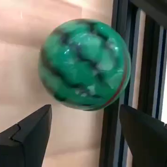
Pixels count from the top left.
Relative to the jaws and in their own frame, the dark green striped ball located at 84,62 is 5 mm to the left, 38 mm up and 13 mm back.
